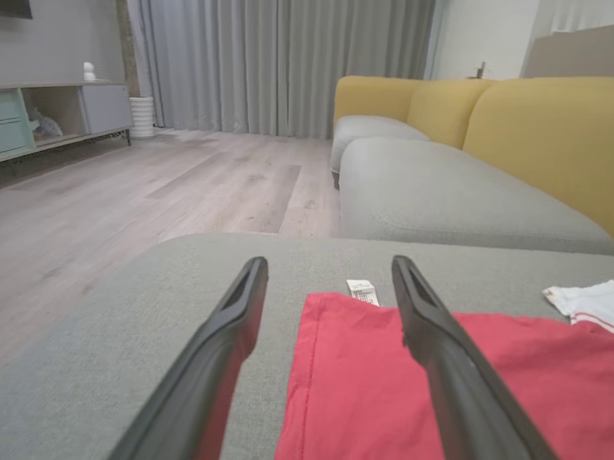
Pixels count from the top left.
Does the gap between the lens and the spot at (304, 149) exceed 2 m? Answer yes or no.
Yes.
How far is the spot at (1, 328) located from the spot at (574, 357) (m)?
1.140
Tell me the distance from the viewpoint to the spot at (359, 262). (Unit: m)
0.396
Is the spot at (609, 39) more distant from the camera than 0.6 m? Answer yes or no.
Yes.
